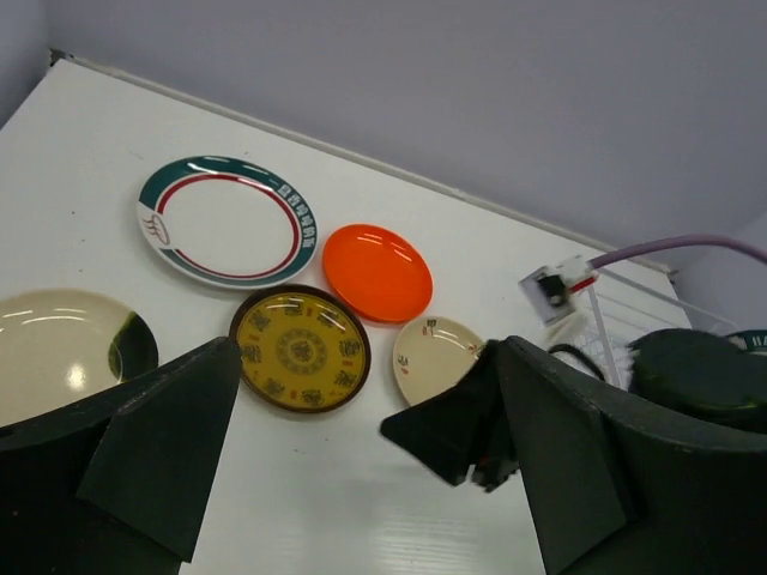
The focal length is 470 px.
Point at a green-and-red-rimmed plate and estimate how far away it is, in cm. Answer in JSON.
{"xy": [224, 221], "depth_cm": 54.3}
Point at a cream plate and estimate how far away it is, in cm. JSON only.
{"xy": [435, 347], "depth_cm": 57.4}
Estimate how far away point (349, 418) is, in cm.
47.5
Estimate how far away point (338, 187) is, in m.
0.677
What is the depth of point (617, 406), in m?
0.087
